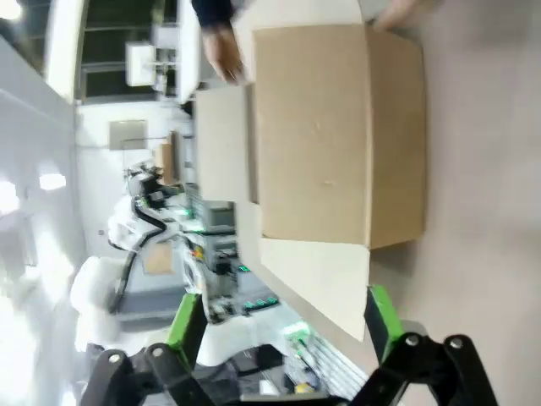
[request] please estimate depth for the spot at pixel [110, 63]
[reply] ~4.20 m
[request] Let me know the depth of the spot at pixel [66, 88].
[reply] ~3.62 m
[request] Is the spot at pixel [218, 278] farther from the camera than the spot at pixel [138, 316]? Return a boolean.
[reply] false
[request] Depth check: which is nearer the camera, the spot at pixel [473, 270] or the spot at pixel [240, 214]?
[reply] the spot at pixel [473, 270]
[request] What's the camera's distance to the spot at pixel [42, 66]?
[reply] ~3.39 m
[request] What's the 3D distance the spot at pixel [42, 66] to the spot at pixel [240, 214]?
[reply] ~4.75 m
